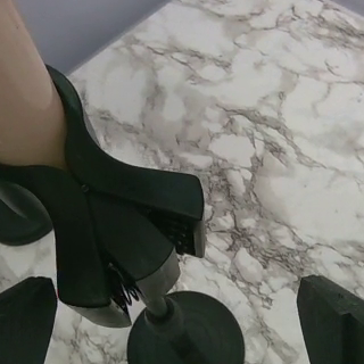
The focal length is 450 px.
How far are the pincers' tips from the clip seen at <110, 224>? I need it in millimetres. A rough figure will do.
32 millimetres.
